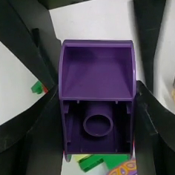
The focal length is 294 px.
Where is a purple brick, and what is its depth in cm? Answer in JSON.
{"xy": [96, 94], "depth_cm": 12.4}
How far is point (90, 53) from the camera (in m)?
0.137
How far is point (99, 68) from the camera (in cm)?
13.4
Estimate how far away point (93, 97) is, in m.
0.123
